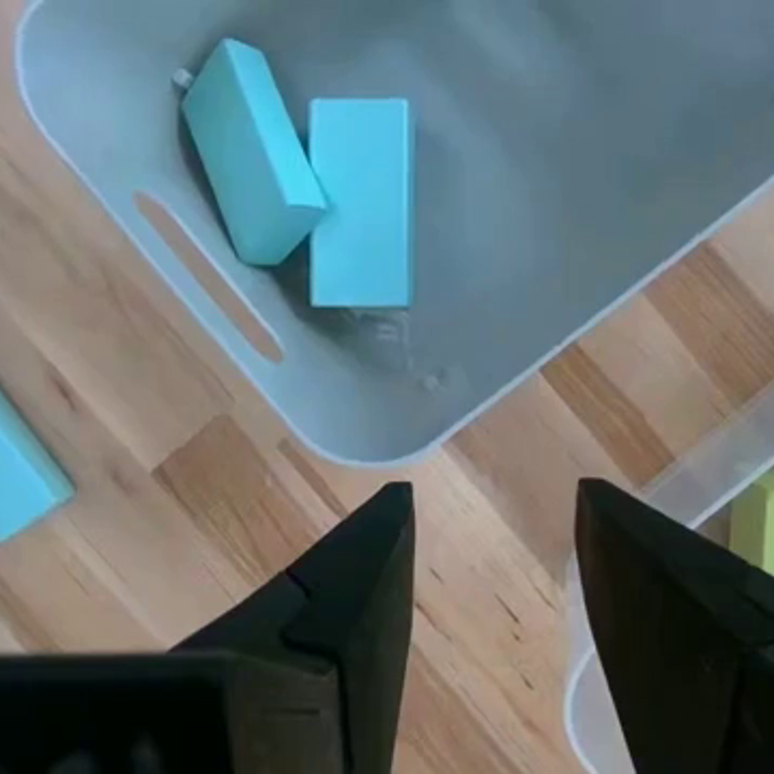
Query: If I flick the blue-filled bin at column 639, row 130 sideways toward whichever left-or-right border of the image is closest, does it go left or right?
Result: Right
Query: If this photo were rotated 90 degrees counterclockwise, would the blue-filled bin at column 639, row 130 end up nearer the top or bottom?
Result: Top
